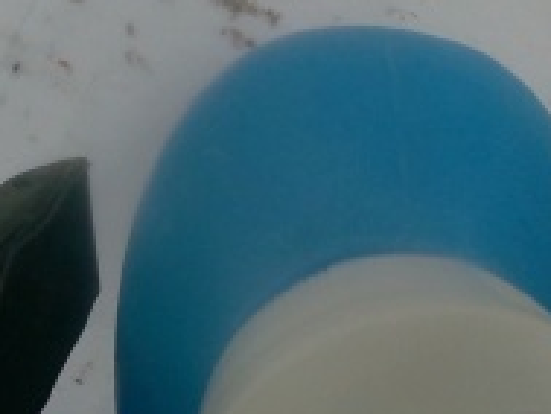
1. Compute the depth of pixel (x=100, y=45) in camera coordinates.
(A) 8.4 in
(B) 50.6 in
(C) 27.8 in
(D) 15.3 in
A
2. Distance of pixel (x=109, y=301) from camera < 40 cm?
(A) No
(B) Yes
B
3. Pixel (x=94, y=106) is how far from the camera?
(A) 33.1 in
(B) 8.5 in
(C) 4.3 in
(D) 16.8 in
B
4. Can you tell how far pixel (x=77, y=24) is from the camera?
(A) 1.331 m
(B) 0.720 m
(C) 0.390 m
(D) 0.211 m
D
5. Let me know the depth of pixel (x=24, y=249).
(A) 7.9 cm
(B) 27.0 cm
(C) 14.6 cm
A
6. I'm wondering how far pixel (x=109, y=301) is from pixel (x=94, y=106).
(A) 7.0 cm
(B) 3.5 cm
A
